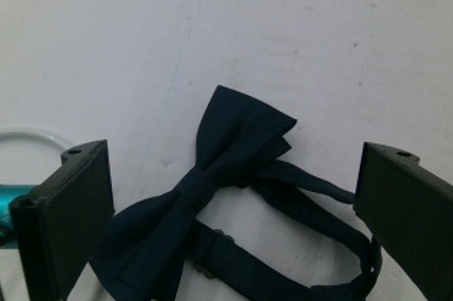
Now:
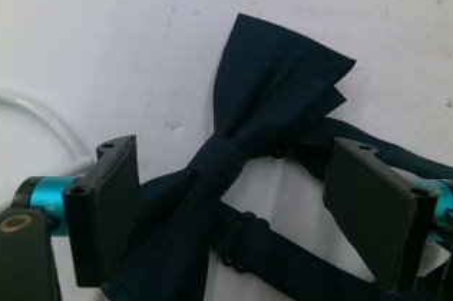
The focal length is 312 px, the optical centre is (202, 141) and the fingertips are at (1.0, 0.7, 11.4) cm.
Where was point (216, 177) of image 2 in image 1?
[194, 197]
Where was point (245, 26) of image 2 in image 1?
[222, 93]
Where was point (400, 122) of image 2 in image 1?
[334, 167]
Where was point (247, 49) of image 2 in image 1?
[222, 108]
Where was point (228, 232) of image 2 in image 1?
[201, 244]
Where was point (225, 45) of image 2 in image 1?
[207, 105]
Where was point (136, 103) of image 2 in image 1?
[140, 145]
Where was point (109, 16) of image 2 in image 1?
[127, 82]
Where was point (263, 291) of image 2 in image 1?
[227, 295]
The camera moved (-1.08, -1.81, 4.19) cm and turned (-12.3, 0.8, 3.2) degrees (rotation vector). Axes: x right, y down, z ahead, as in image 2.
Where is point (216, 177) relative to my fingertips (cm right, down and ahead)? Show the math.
In image 1: (194, 197)
Lens distortion: small
With the camera's turn undone = (194, 197) rotated by (12.3, -0.8, -3.2) degrees = (191, 130)
Shift in y = 130 - 177 = -47 px
Pixels from centre = 130 - 141 = -11 px
Depth = (focal length × move down - pixels from centre × move ahead) / shift = (312 × (-1.81) - (-11) × 4.19) / (-47) = (-564.72 - (-46.09)) / (-47) = -518.63 / (-47) = 11.0 cm
Right of the camera = (x - centre x) × depth / focal length = (216 - 202) × 11.0 / 312 = 0.5 cm
Down from the camera = (y - centre y) × depth / focal length = (177 - 141) × 11.0 / 312 = 1.3 cm
Offset = (right, down, depth) - fingertips = (0.5, 1.3, 11.0) - (1.0, 0.7, 11.4) = (-0.5, 0.6, -0.4) cm
Would closing now pinch that exact spot? yes
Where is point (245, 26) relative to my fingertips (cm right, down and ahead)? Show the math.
In image 1: (222, 93)
Lens distortion: small
With the camera's turn undone = (222, 93) rotated by (12.3, -0.8, -3.2) degrees = (214, 20)
Shift in x = 214 - 245 = -31 px
Pixels from centre = 214 - 202 = 12 px
Depth = (focal length × move right - pixels from centre × move ahead) / shift = (312 × (-1.08) - 12 × 4.19) / (-31) = (-336.96 - 50.28) / (-31) = -387.24 / (-31) = 12.5 cm
Right of the camera = (x - centre x) × depth / focal length = (245 - 202) × 12.5 / 312 = 1.7 cm
Down from the camera = (y - centre y) × depth / focal length = (26 - 141) × 12.5 / 312 = -4.6 cm
Offset = (right, down, depth) - fingertips = (1.7, -4.6, 12.5) - (1.0, 0.7, 11.4) = (0.7, -5.3, 1.1) cm
Would closing now pinch that exact spot? no
